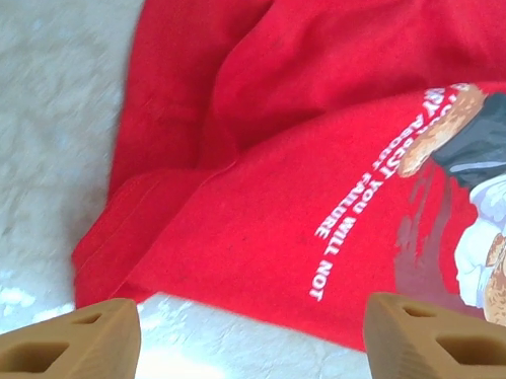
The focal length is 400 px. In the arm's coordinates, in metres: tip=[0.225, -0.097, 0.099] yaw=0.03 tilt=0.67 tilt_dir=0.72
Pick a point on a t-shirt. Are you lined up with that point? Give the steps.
T-shirt: pixel (310, 50)
Spot straight below the gripper: (148, 245)
Offset right in the image ≈ 0.080 m
Offset up in the image ≈ 0.088 m
Image right, in the arm's axes = (cos(yaw), sin(yaw)) = (cos(0.03), sin(0.03)) = (1.000, 0.030)
Image up, in the arm's axes = (-sin(yaw), cos(yaw)) = (-0.030, 1.000)
Move = offset right · image right + offset up · image up = 0.080 · (1.000, 0.030) + 0.088 · (-0.030, 1.000) = (0.077, 0.090) m
Goal = tip + move = (0.225, -0.097) + (0.077, 0.090) = (0.302, -0.007) m
Distance to move = √(0.077² + 0.090²) = 0.118 m
Lined up (within 0.02 m)? 0.118 ≥ 0.02, so no
